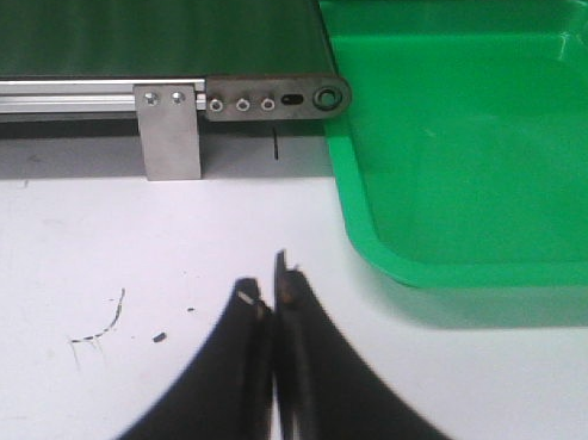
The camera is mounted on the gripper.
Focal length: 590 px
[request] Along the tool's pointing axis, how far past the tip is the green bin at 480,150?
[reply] 27 cm
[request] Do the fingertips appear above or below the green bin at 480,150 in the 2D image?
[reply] Below
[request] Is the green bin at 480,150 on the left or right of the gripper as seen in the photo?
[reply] Right
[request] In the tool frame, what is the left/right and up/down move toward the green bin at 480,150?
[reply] 14 cm right and 6 cm down
